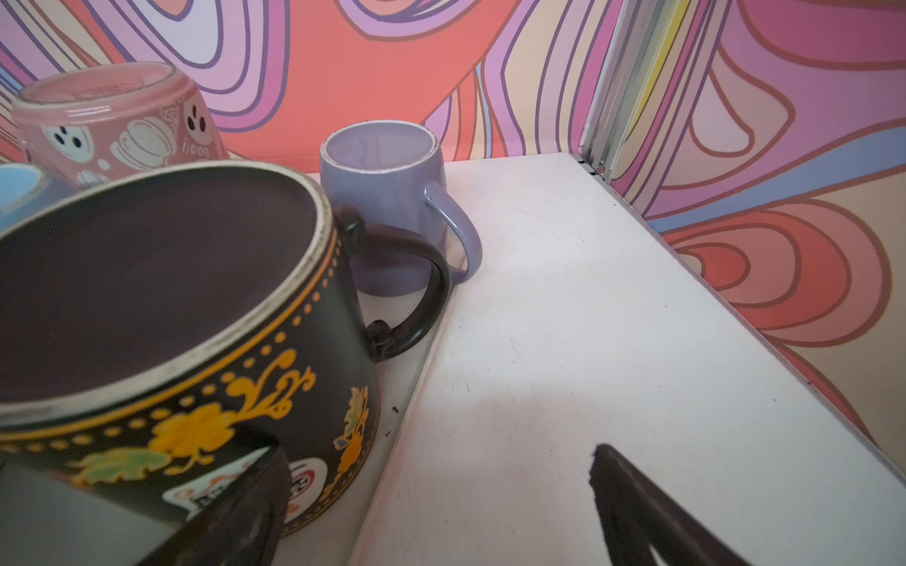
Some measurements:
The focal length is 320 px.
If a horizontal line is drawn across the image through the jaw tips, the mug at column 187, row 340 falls above it.
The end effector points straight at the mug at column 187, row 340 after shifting 5.3 cm left and 4.6 cm up.
